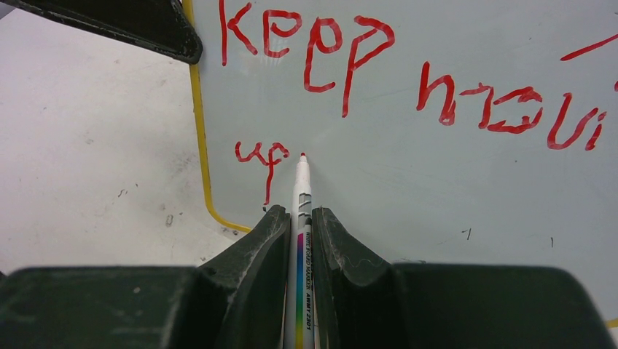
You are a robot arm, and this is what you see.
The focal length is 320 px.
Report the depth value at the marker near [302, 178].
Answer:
roughly 169 mm
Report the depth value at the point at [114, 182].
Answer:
roughly 307 mm
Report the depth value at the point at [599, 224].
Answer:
roughly 168 mm
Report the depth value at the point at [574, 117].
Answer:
roughly 145 mm
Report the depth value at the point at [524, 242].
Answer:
roughly 187 mm
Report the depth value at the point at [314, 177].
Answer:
roughly 211 mm
